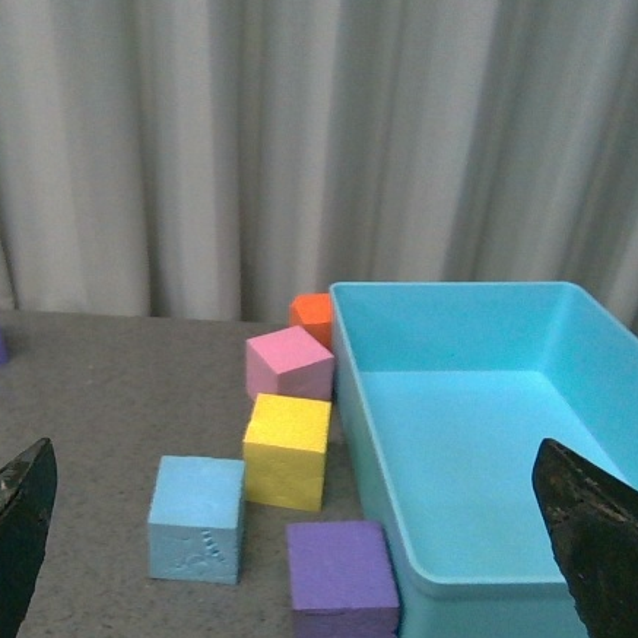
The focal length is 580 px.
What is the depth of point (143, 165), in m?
0.658
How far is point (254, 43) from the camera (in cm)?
59.5
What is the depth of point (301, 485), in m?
0.438
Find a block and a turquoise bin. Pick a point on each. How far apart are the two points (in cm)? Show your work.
Block: at (197, 502), depth ≈ 38.6 cm
Turquoise bin: at (460, 374), depth ≈ 60.3 cm
Difference across the image ≈ 26.7 cm
Depth difference = 60.3 - 38.6 = 21.7 cm
Distance = √(difference across the image² + depth difference²) = √(26.7² + 21.7²) = 34.4 cm
